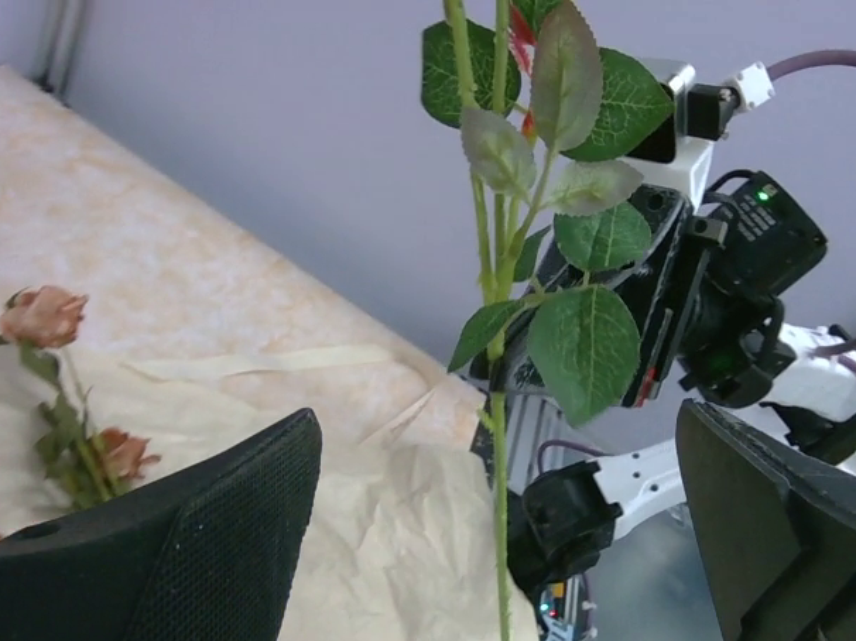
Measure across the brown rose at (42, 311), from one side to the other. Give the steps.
Physical size ≈ 4.4 cm
Opposite edges: (33, 343), (51, 285)
Apparent size = √((51 − 33)² + (343 − 285)²) = 61 px
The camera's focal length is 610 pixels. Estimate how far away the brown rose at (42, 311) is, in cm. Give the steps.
Depth = focal length × physical size ÷ apparent size = 610 × 4.4 ÷ 61 = 44.0 cm
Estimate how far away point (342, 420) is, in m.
0.648
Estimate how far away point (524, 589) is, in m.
0.588
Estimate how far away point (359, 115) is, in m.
0.738
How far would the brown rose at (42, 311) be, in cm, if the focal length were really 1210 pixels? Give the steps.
Depth = focal length × physical size ÷ apparent size = 1210 × 4.4 ÷ 61 = 87.3 cm
